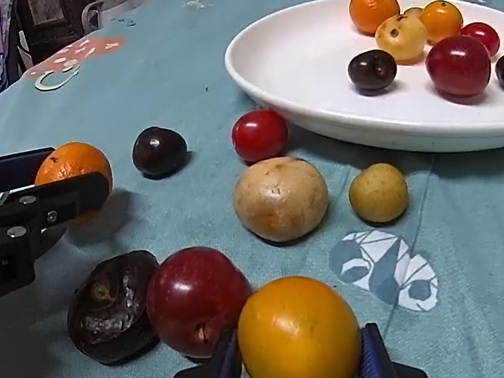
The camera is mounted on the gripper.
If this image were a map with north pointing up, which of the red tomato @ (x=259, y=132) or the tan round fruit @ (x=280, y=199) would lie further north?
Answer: the red tomato
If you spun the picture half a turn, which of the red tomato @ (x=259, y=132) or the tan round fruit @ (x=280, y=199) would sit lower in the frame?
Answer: the red tomato
